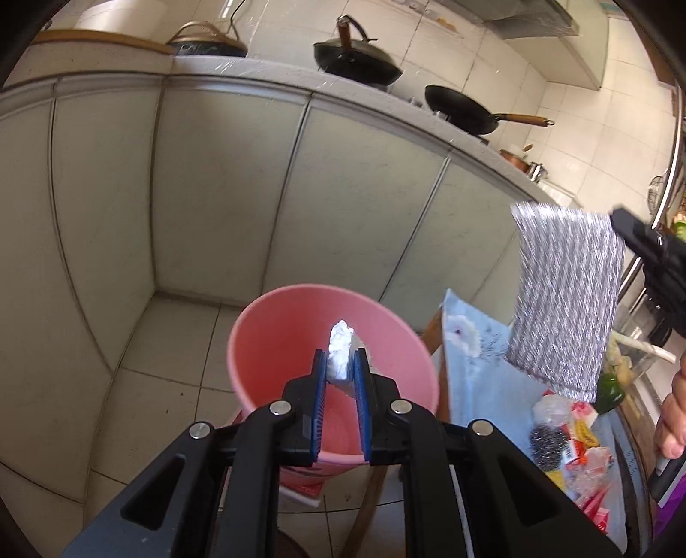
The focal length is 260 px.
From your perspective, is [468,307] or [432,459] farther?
[468,307]

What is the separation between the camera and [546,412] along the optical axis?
0.816 feet

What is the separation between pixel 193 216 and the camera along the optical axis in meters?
0.625

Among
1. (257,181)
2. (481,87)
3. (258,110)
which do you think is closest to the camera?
(258,110)

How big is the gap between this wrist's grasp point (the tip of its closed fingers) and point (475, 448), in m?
0.083

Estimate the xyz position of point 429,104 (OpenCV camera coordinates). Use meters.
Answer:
(0.331, -0.700, 0.768)

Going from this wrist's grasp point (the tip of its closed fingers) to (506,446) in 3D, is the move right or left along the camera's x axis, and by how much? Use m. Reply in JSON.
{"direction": "right", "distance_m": 0.046}

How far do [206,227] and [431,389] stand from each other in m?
0.678

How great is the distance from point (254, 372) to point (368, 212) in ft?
1.790

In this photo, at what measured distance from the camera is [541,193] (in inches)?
26.91

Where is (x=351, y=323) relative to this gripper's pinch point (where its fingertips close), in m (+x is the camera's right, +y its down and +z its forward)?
(0.014, 0.008, 0.228)

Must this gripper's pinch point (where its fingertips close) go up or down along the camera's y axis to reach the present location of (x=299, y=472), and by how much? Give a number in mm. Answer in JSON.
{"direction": "down", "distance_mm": 169}

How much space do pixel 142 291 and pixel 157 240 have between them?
0.543ft

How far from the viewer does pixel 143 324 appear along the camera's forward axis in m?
0.670

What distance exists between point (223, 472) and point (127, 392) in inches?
28.51

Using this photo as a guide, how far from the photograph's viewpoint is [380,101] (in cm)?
49.7

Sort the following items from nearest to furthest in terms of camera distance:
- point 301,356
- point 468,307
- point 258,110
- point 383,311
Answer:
point 383,311 → point 301,356 → point 468,307 → point 258,110

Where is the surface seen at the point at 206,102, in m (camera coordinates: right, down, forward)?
(-0.317, -0.446, 0.444)

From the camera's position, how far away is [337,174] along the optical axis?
62.1 cm

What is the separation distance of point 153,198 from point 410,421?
789mm

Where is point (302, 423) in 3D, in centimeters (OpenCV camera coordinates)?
(-1.2, 4.1, 7.5)

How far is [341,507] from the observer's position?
1.604 feet

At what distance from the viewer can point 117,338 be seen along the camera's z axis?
50.4 centimetres

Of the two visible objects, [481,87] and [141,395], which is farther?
[481,87]

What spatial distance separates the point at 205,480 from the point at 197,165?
0.696 m

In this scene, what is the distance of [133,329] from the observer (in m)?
0.611
